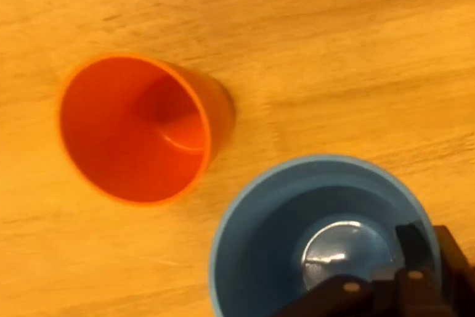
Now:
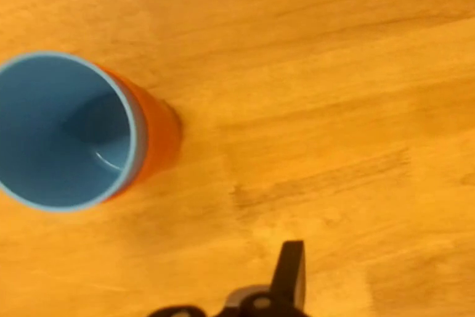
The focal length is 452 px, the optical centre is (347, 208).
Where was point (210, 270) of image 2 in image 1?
hidden
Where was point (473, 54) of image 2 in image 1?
out of view
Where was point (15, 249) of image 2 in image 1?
[70, 220]
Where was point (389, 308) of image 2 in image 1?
hidden
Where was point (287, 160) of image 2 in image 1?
[340, 142]
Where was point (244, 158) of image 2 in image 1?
[296, 138]
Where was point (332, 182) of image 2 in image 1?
[388, 166]
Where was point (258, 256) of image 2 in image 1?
hidden
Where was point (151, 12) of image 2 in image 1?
out of view
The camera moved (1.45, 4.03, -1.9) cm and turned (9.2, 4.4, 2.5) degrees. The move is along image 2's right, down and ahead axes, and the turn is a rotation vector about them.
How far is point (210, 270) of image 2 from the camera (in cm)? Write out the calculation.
Match in image 1: hidden, so can't triangulate
Depth ~ 33.9 cm
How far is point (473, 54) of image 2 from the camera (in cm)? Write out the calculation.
Match in image 1: out of view, so can't triangulate
Depth ~ 32.2 cm
